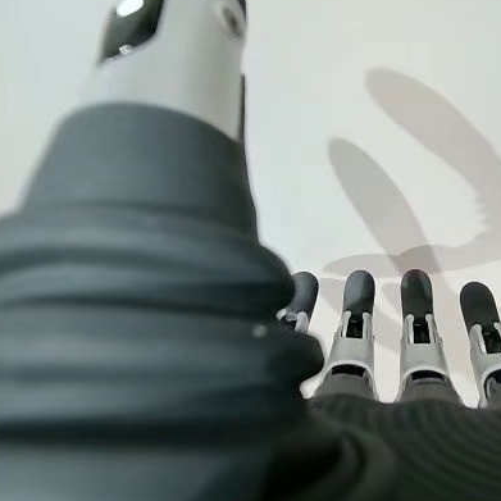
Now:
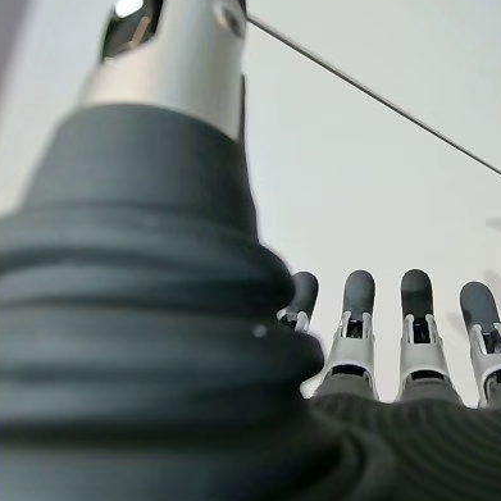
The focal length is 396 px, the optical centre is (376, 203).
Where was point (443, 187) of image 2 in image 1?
out of view
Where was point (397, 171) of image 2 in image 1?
[471, 86]
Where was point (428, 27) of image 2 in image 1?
out of view
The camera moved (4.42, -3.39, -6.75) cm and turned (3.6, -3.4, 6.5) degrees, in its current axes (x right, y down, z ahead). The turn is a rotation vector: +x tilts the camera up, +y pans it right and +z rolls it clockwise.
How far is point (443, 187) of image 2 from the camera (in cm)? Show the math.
In image 1: out of view, so can't triangulate
Depth ~ 34.6 cm
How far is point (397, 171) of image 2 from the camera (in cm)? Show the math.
In image 1: (471, 86)
Lens distortion: small
Corrected for the turn = (471, 86) rotated by (-3.6, 3.4, -6.5) degrees = (482, 100)
Disparity in x = 482 - 397 = 85 px
Pixels from centre = 482 - 376 = 106 px
Depth = (focal length * move right - pixels from centre * move ahead) / disparity = (396 * 4.42 - 106 * (-6.75)) / 85 = (1750.32 - (-715.5)) / 85 = 2465.82 / 85 = 29.0 cm
